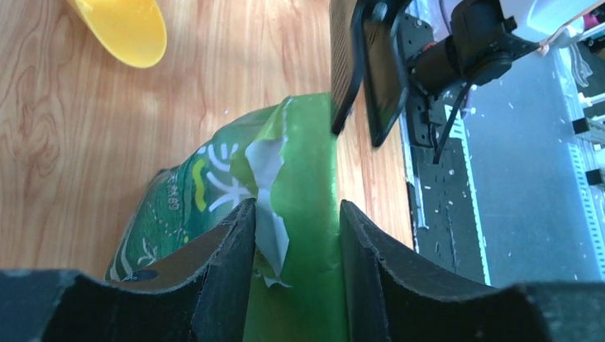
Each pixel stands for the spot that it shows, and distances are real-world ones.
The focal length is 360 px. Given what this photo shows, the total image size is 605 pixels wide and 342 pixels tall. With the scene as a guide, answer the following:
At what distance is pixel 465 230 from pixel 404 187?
4.37 inches

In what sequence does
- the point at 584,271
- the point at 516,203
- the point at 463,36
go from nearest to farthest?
the point at 463,36 < the point at 516,203 < the point at 584,271

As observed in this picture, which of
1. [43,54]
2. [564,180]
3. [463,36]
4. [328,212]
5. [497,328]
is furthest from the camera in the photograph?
[564,180]

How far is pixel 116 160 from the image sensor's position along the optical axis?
27.1 cm

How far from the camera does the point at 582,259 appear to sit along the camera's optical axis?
0.614m

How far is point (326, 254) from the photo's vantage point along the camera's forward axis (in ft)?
0.401

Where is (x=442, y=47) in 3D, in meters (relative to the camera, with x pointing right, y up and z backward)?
(0.172, 0.152, -0.435)

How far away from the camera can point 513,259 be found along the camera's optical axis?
1.655ft

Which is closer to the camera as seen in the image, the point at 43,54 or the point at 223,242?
the point at 223,242

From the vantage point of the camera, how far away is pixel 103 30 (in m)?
0.253

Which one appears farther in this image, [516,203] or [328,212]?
[516,203]

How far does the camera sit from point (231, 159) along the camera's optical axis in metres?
0.159

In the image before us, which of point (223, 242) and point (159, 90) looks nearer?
point (223, 242)

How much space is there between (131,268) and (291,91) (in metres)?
0.248

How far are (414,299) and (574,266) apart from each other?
0.709 meters

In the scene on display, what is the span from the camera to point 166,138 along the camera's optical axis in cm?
29.5

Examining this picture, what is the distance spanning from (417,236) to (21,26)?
1.384ft

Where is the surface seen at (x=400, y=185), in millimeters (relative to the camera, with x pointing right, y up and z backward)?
(117, -17, -429)

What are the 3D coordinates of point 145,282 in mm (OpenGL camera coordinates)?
(-29, -21, -66)

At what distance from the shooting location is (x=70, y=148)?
25.6cm

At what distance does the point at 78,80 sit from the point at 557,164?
75.1 cm

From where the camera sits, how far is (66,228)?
0.800ft

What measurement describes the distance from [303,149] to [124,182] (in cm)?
19.5
